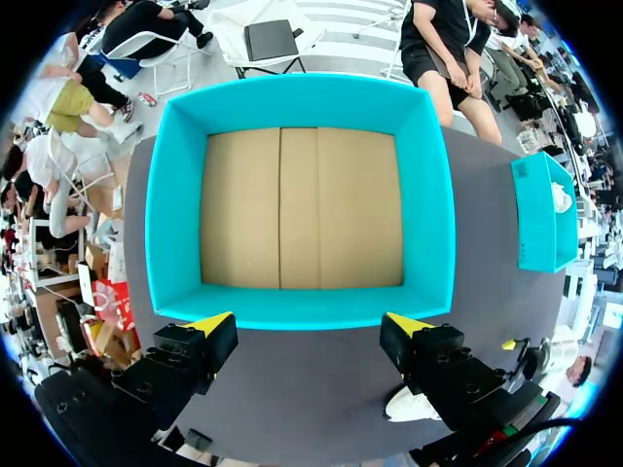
In this photo, of point (412,136) and point (466,142), the more distant one is point (466,142).
Out of point (218,283) and point (430,148), closest to the camera is point (430,148).
The Euclidean distance from point (313,269) to point (466,142) measures 456 millimetres.
Along the camera's viewing axis, point (310,243) is 330 millimetres out.
